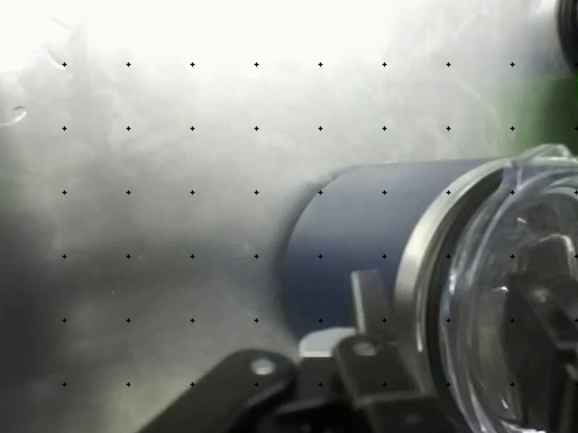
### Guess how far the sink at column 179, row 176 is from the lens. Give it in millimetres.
256 mm.

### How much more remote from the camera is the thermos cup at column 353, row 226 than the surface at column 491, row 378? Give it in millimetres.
49 mm.

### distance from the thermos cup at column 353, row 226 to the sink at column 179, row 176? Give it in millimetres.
72 mm.

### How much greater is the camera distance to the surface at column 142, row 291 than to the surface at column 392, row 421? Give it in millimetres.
158 mm.

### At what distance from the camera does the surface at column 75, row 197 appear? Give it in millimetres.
245 mm.

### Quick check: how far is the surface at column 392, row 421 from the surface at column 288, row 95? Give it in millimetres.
189 mm.

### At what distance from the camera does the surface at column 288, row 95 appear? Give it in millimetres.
268 mm.

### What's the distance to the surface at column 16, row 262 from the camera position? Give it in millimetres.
239 mm.

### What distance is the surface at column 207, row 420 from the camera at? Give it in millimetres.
104 mm.

